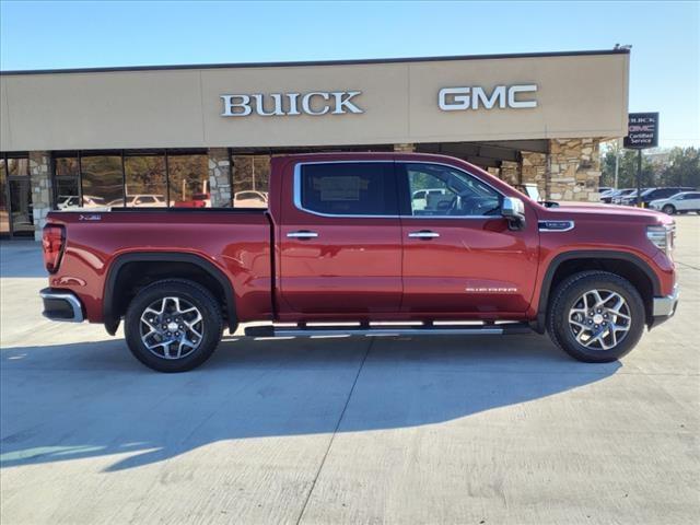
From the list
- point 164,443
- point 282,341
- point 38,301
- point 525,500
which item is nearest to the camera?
point 525,500

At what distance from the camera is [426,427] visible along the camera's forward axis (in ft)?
14.0

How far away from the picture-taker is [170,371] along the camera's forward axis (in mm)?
5672

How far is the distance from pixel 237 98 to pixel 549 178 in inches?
367

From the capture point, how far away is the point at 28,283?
37.9ft

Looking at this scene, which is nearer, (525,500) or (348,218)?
(525,500)

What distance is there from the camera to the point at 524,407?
4.61 metres

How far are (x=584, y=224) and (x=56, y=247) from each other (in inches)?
186

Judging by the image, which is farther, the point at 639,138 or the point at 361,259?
the point at 639,138

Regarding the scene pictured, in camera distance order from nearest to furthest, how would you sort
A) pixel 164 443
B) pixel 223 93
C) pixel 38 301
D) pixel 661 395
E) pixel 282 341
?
pixel 164 443, pixel 661 395, pixel 282 341, pixel 38 301, pixel 223 93

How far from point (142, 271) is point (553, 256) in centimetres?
375

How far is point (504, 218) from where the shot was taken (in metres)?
5.54

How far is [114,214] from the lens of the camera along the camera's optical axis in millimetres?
5609

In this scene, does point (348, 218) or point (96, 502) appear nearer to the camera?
point (96, 502)

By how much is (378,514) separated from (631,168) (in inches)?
3221

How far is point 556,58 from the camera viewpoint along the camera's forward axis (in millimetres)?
17141

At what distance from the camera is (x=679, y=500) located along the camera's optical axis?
3.28m

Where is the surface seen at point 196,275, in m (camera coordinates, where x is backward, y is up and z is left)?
(-5.91, -0.12, 1.46)

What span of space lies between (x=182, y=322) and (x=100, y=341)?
6.27 feet

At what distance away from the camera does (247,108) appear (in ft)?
59.1

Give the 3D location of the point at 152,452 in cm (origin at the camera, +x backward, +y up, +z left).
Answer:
(-398, -121, 126)

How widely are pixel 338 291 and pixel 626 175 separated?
265ft

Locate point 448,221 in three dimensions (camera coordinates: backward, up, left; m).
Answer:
(-5.54, 0.36, -0.88)
